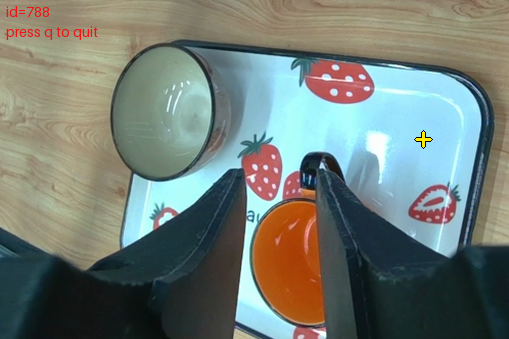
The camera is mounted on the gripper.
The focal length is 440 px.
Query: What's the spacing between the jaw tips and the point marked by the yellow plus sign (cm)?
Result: It's 23.5 centimetres.
